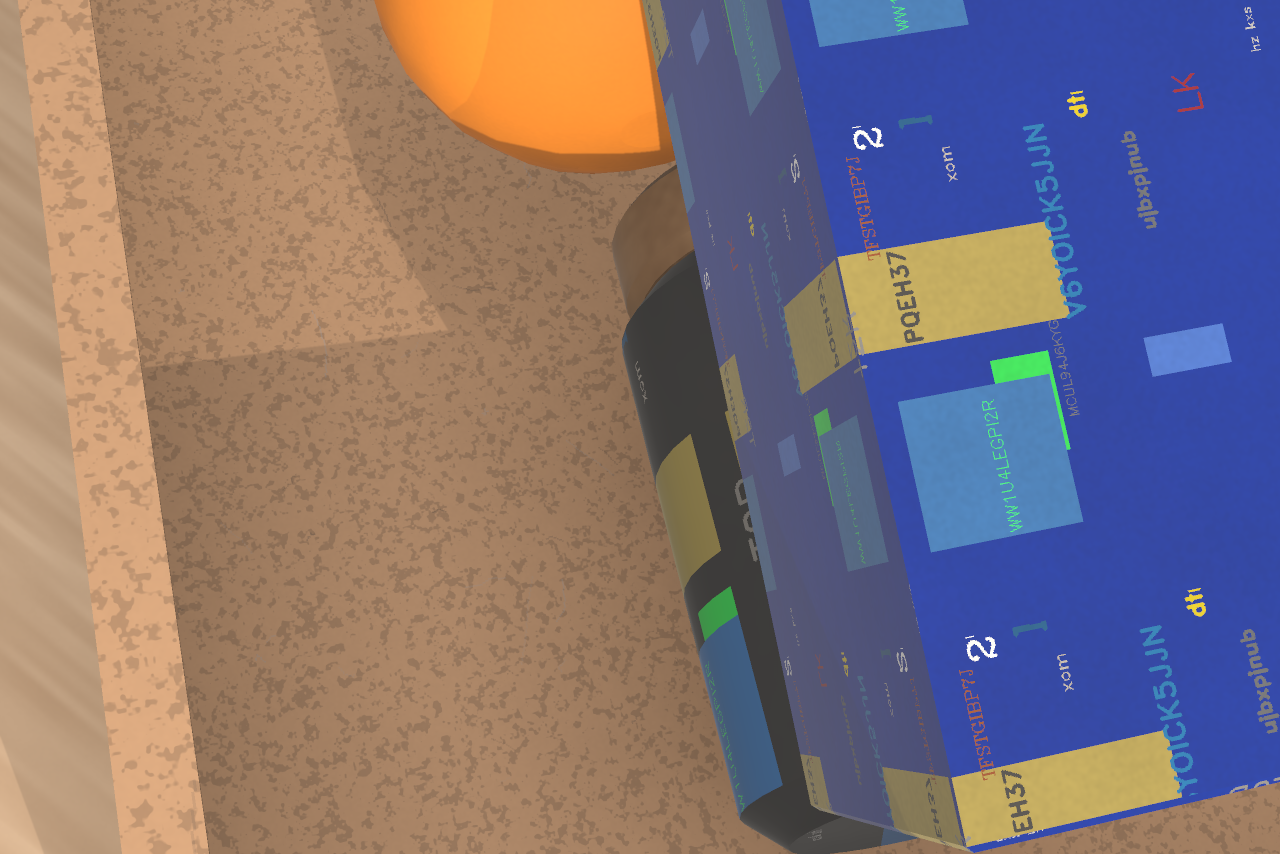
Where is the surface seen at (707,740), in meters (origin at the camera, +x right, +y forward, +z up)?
(0.011, 0.298, -0.052)

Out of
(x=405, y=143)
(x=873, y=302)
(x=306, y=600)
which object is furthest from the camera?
(x=405, y=143)

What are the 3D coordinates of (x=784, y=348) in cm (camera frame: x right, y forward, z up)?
(1.6, 20.1, 0.9)

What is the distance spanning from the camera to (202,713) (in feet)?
0.933

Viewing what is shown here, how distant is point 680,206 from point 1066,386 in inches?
4.56

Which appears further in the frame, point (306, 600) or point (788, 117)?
point (306, 600)

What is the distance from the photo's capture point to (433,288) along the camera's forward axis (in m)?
0.323

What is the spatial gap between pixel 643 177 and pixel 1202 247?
172mm

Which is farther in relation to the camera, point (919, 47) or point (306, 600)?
point (306, 600)

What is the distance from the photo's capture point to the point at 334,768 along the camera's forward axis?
28.5 cm

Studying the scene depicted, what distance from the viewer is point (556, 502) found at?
1.018 ft

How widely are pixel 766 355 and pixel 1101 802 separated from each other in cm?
6.5

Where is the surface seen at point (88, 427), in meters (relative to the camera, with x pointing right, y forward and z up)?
(-0.054, 0.177, 0.000)

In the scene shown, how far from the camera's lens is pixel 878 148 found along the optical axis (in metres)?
0.177

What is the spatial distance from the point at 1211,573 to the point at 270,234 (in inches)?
7.70

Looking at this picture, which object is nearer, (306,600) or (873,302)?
(873,302)

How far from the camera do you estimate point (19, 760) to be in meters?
0.279

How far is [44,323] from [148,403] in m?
0.024

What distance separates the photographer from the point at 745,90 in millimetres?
198

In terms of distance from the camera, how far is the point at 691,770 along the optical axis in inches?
11.62

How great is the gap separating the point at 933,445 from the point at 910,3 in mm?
44

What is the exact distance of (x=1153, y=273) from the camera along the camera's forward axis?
18.0 centimetres

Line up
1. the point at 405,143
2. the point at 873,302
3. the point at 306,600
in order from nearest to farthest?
the point at 873,302 < the point at 306,600 < the point at 405,143
